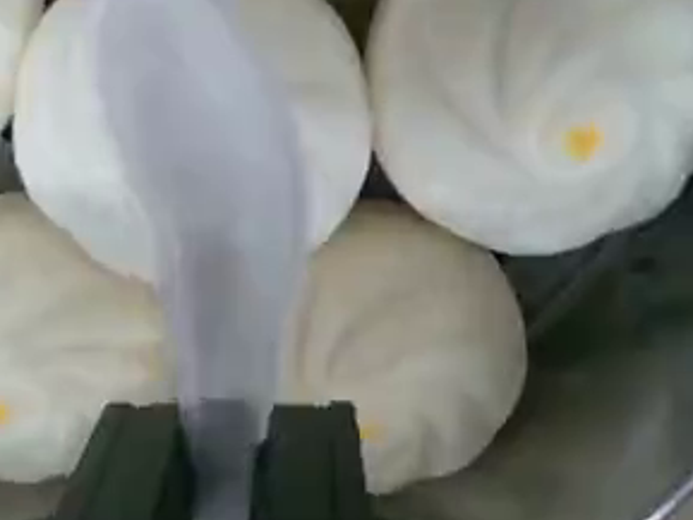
Compare the depth of the spot at pixel (432, 49) and the spot at pixel (20, 504); which is closer to the camera?
The spot at pixel (432, 49)
For this image, determine the depth of the spot at pixel (341, 295). A rough figure will do.
0.22 m
Identify the one closer to the camera: the spot at pixel (25, 334) or the spot at pixel (538, 116).
The spot at pixel (538, 116)
What distance separates the spot at pixel (526, 190) from the camera? A rough figure will do.
0.19 m
Can you tell how far the spot at pixel (344, 111) is from the camera? A rough figure will do.
0.19 m
